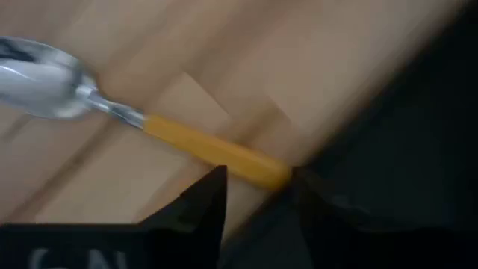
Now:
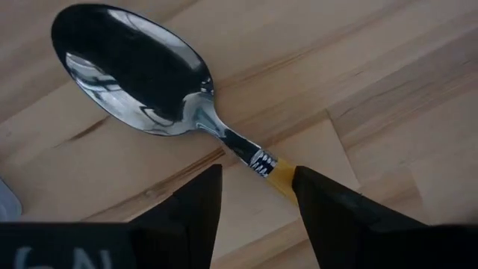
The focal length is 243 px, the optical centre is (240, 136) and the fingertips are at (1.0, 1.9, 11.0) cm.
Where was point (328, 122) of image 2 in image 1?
[185, 74]
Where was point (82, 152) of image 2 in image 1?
[17, 144]
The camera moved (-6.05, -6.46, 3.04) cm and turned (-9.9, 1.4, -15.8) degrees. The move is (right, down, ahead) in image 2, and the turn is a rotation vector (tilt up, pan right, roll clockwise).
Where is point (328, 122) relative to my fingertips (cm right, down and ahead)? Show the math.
Match in image 1: (185, 74)
Lens distortion: small
Corrected for the turn = (185, 74) rotated by (9.9, -1.4, 15.8) degrees = (201, 12)
Shift in x = 201 − 328 = -127 px
Pixels from centre = 201 − 240 = -39 px
Depth = (focal length × move right − pixels from centre × move ahead) ÷ shift = (243 × (-6.05) − (-39) × 3.04) ÷ (-127) = (-1470.15 − (-118.56)) ÷ (-127) = -1351.59 ÷ (-127) = 10.6 cm
Right of the camera = (x − centre x) × depth ÷ focal length = (328 − 240) × 10.6 ÷ 243 = 3.8 cm
Down from the camera = (y − centre y) × depth ÷ focal length = (122 − 136) × 10.6 ÷ 243 = -0.6 cm
From the fingertips = (right, down, depth) − fingertips = (3.8, -0.6, 10.6) − (1.0, 1.9, 11.0) = (2.8, -2.5, -0.4) cm
Is that point where the fingertips would close? no
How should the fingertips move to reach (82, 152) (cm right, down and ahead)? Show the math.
Match in image 1: (17, 144)
Lens distortion: small
Corrected for the turn = (17, 144) rotated by (9.9, -1.4, 15.8) degrees = (11, 36)
Shift in y = 36 − 152 = -116 px
Pixels from centre = 36 − 136 = -100 px
Depth = (focal length × move down − pixels from centre × move ahead) ÷ shift = (243 × (-6.46) − (-100) × 3.04) ÷ (-116) = (-1569.78 − (-304)) ÷ (-116) = -1265.78 ÷ (-116) = 10.9 cm
Right of the camera = (x − centre x) × depth ÷ focal length = (82 − 240) × 10.9 ÷ 243 = -7.1 cm
Down from the camera = (y − centre y) × depth ÷ focal length = (152 − 136) × 10.9 ÷ 243 = 0.7 cm
From the fingertips = (right, down, depth) − fingertips = (-7.1, 0.7, 10.9) − (1.0, 1.9, 11.0) = (-8.1, -1.2, -0.1) cm
Is that point where the fingertips would close? no
